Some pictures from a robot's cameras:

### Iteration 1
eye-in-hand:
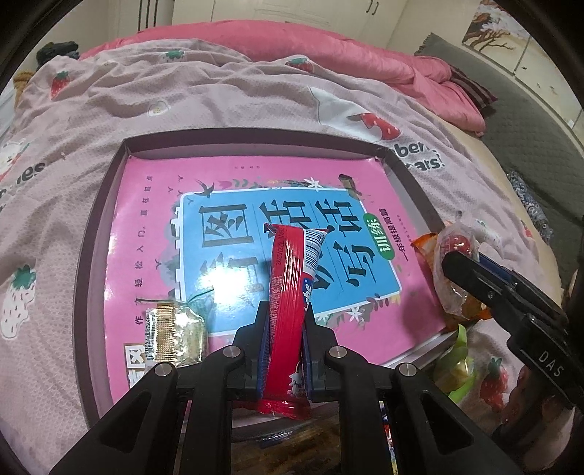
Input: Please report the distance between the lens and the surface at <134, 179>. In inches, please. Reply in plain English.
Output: As far as I can tell, the surface at <134, 179> is 6.2 in from the camera.

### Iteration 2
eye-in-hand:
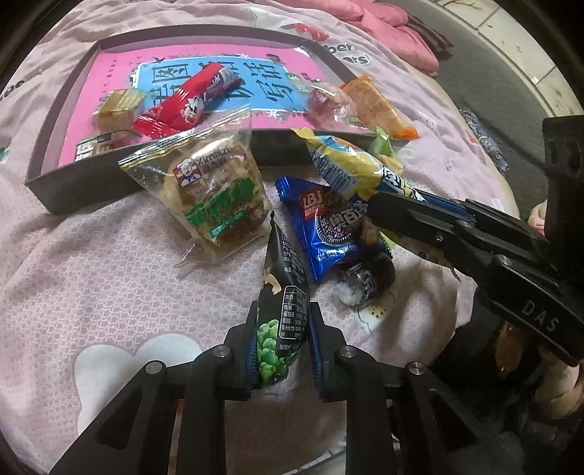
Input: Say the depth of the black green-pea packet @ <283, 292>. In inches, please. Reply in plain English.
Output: Measured from the camera, the black green-pea packet @ <283, 292> is 3.8 in away.
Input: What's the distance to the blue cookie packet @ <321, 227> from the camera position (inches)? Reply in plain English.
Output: The blue cookie packet @ <321, 227> sits 5.0 in from the camera.
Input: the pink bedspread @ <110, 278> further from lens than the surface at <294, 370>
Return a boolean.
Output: false

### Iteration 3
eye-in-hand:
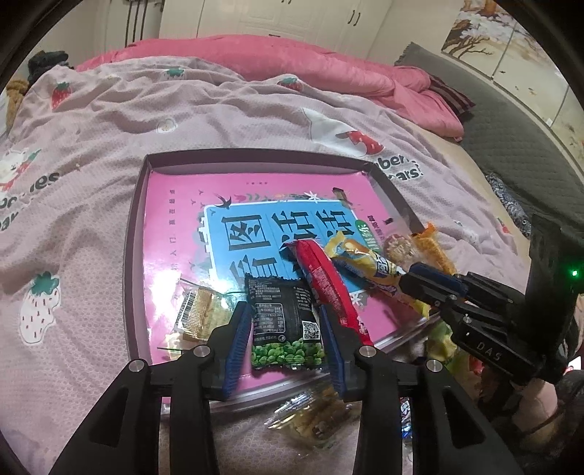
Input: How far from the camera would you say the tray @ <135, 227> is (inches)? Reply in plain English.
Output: In camera coordinates, the tray @ <135, 227> has a depth of 5.9 in.
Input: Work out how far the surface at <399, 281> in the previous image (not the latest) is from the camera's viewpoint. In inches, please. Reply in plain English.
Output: From where the picture was taken, the surface at <399, 281> in the previous image (not the latest) is about 6.0 in away.
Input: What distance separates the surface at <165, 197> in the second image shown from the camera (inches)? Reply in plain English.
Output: The estimated depth of the surface at <165, 197> in the second image shown from the camera is 3.3 in.
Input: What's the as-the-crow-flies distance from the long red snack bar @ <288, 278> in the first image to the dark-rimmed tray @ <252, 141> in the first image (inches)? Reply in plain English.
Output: Taking depth into account, the long red snack bar @ <288, 278> in the first image and the dark-rimmed tray @ <252, 141> in the first image are 6.3 in apart.
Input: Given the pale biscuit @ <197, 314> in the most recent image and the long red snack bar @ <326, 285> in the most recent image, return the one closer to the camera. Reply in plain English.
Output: From the camera's viewpoint, the closer of the pale biscuit @ <197, 314> in the most recent image and the long red snack bar @ <326, 285> in the most recent image is the pale biscuit.
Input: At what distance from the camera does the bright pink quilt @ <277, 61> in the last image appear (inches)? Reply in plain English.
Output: The distance from the camera to the bright pink quilt @ <277, 61> in the last image is 18.1 in.
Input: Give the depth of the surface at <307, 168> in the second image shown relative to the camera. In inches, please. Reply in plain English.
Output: The estimated depth of the surface at <307, 168> in the second image shown from the camera is 6.3 in.
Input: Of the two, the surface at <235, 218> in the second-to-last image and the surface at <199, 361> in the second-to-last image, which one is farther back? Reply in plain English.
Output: Measured from the camera, the farther of the surface at <235, 218> in the second-to-last image and the surface at <199, 361> in the second-to-last image is the surface at <235, 218> in the second-to-last image.
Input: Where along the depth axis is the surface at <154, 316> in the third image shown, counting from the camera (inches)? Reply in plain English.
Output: The depth of the surface at <154, 316> in the third image shown is 5.3 in.
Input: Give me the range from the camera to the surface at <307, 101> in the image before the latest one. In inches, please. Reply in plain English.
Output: The camera sees the surface at <307, 101> in the image before the latest one at a depth of 6.7 in.
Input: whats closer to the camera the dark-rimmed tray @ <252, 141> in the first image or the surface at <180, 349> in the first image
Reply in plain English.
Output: The nearer to the camera, of the dark-rimmed tray @ <252, 141> in the first image and the surface at <180, 349> in the first image, is the surface at <180, 349> in the first image.
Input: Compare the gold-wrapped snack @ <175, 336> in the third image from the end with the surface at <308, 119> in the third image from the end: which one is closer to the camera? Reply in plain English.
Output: Between the gold-wrapped snack @ <175, 336> in the third image from the end and the surface at <308, 119> in the third image from the end, the one more in the foreground is the gold-wrapped snack @ <175, 336> in the third image from the end.
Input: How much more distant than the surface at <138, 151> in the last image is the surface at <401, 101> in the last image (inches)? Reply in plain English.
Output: With the surface at <138, 151> in the last image set to zero depth, the surface at <401, 101> in the last image sits at 21.0 in.
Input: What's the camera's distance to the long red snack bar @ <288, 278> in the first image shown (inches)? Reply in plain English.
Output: The long red snack bar @ <288, 278> in the first image shown has a depth from the camera of 4.1 in.
